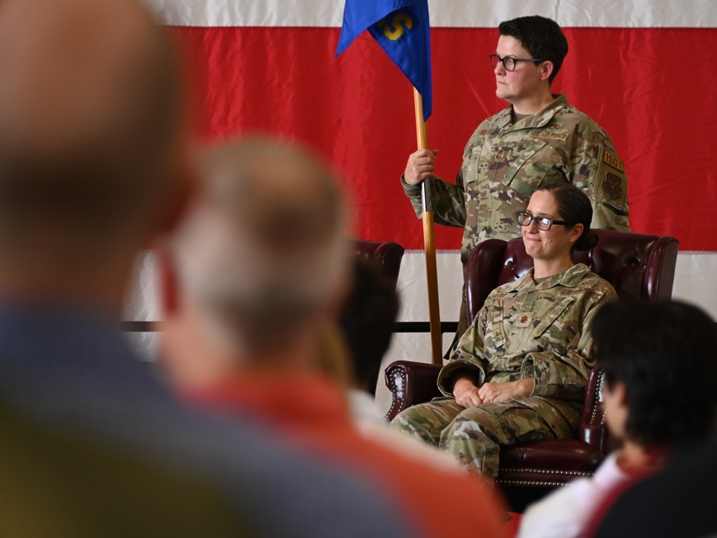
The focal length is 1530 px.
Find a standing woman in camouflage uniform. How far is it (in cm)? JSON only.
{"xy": [522, 147], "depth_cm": 479.4}
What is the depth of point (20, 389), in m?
1.790
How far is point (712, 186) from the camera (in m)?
5.740
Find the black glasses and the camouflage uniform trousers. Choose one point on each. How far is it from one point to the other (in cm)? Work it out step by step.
Black glasses: at (539, 221), depth ≈ 435.6 cm
Camouflage uniform trousers: at (483, 427), depth ≈ 399.6 cm
Difference in the image plane ≈ 58.0 cm
Depth difference = 435.6 - 399.6 = 36.0 cm
Total distance = √(difference in the image plane² + depth difference²) = √(58.0² + 36.0²) = 68.3 cm
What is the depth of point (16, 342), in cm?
180.5
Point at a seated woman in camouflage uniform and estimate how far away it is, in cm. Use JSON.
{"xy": [523, 344], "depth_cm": 429.3}
